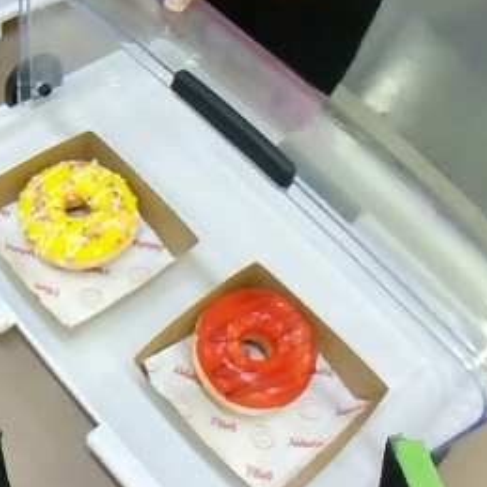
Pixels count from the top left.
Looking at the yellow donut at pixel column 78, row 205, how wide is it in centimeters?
9.0 centimetres
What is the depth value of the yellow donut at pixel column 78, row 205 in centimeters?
53.6 centimetres
